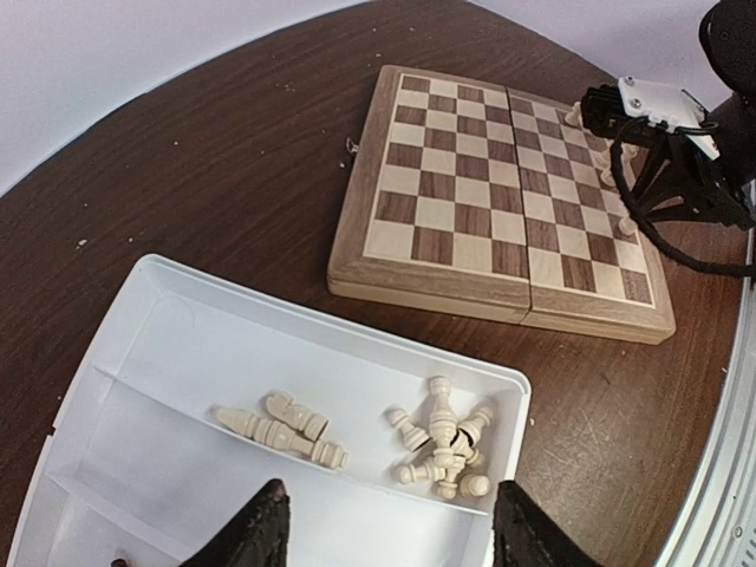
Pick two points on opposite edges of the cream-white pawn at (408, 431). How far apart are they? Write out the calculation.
Actual size ≈ 2.9 cm
Edges: (388, 411), (422, 445)
Size in pixels = √((422 − 388)² + (445 − 411)²) = 48 px
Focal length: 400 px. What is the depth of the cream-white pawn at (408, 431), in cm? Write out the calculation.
Depth = focal length × actual size ÷ size in pixels = 400 × 2.9 ÷ 48 = 24.2 cm
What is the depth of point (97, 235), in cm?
28.9
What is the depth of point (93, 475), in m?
0.197
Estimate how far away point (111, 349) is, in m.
0.220
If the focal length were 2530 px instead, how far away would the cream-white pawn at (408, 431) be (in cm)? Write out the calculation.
Depth = focal length × actual size ÷ size in pixels = 2530 × 2.9 ÷ 48 = 152.9 cm
